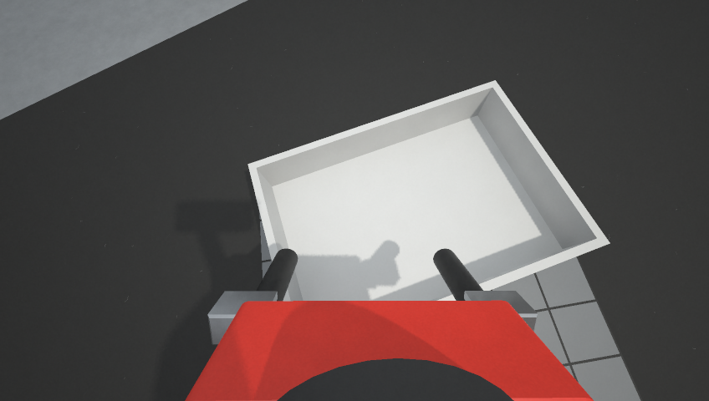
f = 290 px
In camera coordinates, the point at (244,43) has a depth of 35.4 cm.
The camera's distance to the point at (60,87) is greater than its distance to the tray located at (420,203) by 108.3 cm.
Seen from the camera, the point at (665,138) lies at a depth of 27.4 cm.
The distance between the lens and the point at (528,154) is 23.9 cm.
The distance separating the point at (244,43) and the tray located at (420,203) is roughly 29.5 cm.
